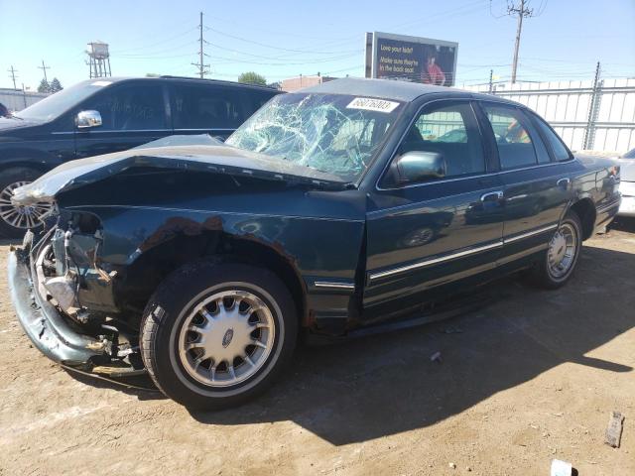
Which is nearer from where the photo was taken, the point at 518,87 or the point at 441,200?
the point at 441,200

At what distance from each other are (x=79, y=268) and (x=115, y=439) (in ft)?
2.92

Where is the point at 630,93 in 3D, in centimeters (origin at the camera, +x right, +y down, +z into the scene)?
(890, -410, 1388)

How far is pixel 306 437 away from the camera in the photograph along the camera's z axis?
2535 millimetres

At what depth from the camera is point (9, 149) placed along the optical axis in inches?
220

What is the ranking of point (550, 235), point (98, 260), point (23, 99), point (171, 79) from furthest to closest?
point (23, 99)
point (171, 79)
point (550, 235)
point (98, 260)

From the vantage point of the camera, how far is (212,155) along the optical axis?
2889 mm

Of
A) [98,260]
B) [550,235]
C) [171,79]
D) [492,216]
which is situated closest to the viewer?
[98,260]

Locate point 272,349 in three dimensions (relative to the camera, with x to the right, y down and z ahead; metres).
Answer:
(-0.26, 0.63, 2.77)

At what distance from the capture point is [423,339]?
3650 mm

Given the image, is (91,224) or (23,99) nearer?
(91,224)

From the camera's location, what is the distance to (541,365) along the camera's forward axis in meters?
3.36

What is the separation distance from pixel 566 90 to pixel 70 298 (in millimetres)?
16389

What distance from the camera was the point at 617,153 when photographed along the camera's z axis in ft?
46.9

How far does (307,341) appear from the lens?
3.02 m

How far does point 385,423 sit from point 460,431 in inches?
15.9

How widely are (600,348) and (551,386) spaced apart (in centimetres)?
84

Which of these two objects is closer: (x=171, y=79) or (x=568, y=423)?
(x=568, y=423)

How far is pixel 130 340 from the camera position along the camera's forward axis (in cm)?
271

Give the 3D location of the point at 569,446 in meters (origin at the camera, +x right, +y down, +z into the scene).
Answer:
(1.31, 1.09, 2.54)

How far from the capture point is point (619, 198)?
5.51 metres

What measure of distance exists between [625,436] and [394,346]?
1452 millimetres

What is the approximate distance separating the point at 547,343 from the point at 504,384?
0.82m
